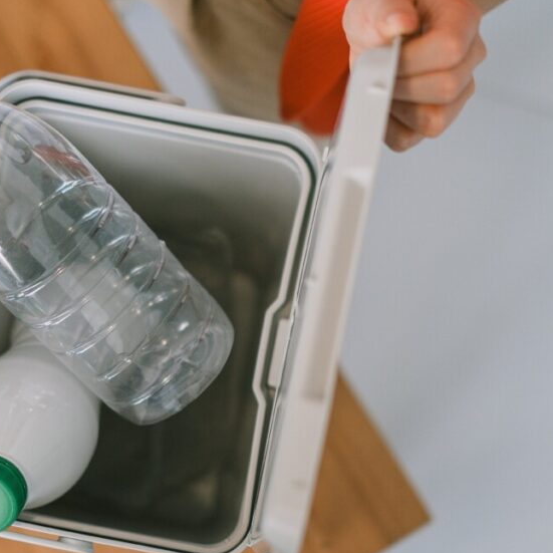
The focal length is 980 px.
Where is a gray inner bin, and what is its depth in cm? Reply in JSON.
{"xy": [247, 278], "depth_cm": 63.9}
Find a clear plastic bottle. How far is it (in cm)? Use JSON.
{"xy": [58, 245], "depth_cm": 58.0}
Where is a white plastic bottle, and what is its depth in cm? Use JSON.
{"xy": [18, 436], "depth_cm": 49.0}
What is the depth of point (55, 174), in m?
0.554
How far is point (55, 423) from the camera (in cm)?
50.7
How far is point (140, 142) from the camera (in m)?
0.556
